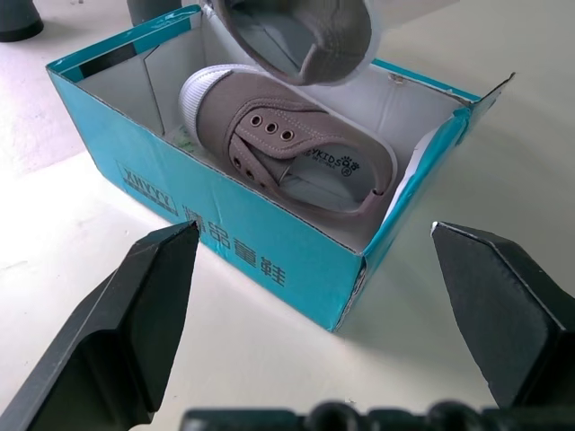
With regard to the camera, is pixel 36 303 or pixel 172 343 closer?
pixel 172 343

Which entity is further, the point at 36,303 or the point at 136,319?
the point at 36,303

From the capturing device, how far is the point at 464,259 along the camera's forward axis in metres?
0.086

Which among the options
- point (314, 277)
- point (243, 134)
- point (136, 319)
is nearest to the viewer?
point (136, 319)

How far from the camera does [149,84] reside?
0.260 m

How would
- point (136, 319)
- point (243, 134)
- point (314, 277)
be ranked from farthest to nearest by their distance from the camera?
point (243, 134) > point (314, 277) > point (136, 319)

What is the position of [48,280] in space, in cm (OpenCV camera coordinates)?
(-13.9, 3.6, 20.8)

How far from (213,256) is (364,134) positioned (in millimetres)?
121

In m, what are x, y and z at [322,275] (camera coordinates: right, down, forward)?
(0.017, 0.025, 0.162)

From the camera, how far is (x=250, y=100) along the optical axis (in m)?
0.233

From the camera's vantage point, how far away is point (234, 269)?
0.720 ft

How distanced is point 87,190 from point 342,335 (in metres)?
0.201

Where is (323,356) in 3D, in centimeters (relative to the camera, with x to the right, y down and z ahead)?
(2.0, 7.3, 18.8)

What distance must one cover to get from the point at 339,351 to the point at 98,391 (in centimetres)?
14.9

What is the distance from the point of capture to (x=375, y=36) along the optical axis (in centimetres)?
18.8

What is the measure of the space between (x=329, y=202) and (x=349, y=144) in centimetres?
4.7

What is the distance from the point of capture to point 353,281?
0.150 m

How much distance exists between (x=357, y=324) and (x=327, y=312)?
28 mm

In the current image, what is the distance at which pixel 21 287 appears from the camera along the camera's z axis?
0.204 meters

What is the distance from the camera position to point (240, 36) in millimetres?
205

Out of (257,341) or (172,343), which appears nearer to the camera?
(172,343)

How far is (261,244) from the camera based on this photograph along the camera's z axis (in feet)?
0.583

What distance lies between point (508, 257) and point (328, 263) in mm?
85
